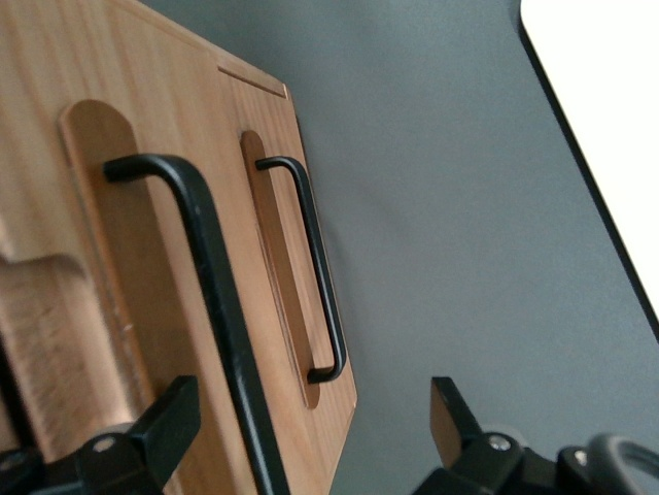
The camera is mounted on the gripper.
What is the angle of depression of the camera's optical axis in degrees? 72°
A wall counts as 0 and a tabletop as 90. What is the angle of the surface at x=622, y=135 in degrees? 90°
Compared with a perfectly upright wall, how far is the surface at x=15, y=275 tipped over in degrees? 0°
